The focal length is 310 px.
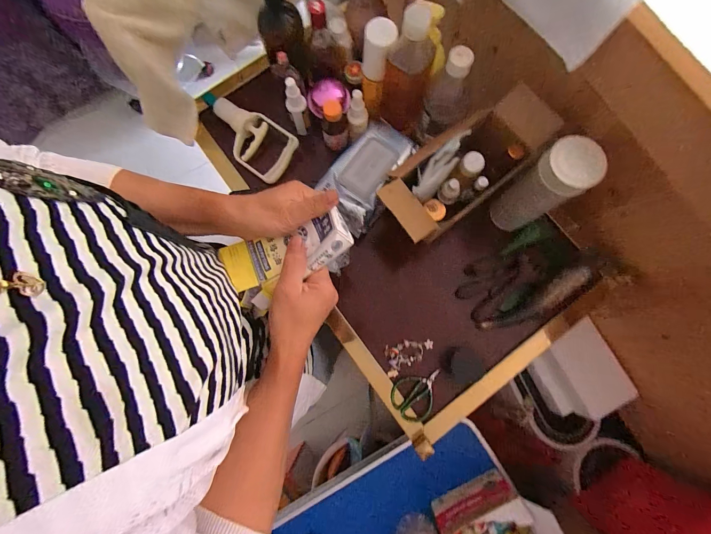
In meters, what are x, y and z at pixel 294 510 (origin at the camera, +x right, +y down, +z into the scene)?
(-0.134, 0.533, 0.670)

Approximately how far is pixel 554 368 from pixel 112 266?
831 mm

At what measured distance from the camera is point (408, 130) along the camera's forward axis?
0.552 meters

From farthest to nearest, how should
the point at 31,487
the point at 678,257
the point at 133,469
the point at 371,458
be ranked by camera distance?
the point at 371,458
the point at 678,257
the point at 133,469
the point at 31,487

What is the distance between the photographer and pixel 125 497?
0.451 feet

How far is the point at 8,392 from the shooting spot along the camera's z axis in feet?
0.402

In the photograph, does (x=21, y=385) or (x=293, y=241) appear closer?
(x=21, y=385)

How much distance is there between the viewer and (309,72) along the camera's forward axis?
0.579 metres

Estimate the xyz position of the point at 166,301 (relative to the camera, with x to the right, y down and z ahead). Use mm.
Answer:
(-127, 24, 206)

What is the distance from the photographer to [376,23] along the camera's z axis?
41.4 cm

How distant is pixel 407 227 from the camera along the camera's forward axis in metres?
0.421

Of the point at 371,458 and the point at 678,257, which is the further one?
the point at 371,458

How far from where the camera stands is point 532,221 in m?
0.505

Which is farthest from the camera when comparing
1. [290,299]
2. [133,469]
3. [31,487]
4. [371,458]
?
[371,458]

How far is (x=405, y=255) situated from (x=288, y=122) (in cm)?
37.8

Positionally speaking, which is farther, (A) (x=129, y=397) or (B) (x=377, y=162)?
(B) (x=377, y=162)

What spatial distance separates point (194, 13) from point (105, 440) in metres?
0.636

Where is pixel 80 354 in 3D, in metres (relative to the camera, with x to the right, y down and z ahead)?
(-0.135, 0.043, 0.150)

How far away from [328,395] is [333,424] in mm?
120

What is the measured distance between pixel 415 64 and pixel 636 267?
46.8 cm

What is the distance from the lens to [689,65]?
0.290 metres

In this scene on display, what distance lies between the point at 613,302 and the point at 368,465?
23.65 inches

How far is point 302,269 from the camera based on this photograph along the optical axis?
12.49 inches
